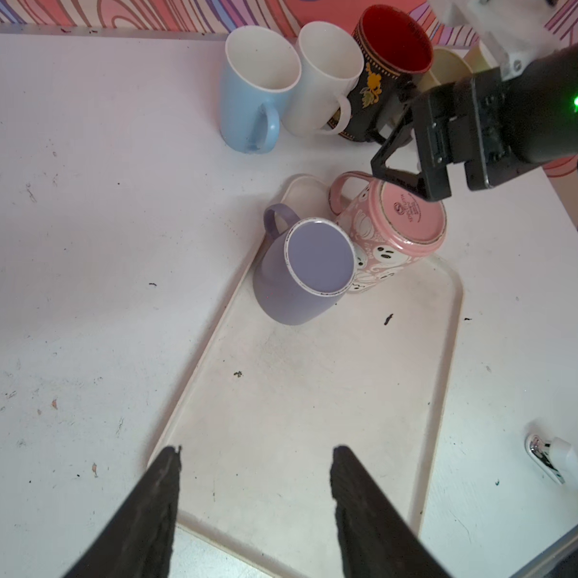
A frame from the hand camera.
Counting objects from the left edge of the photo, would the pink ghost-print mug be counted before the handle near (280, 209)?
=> No.
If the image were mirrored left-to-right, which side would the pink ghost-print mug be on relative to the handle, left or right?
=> Left.
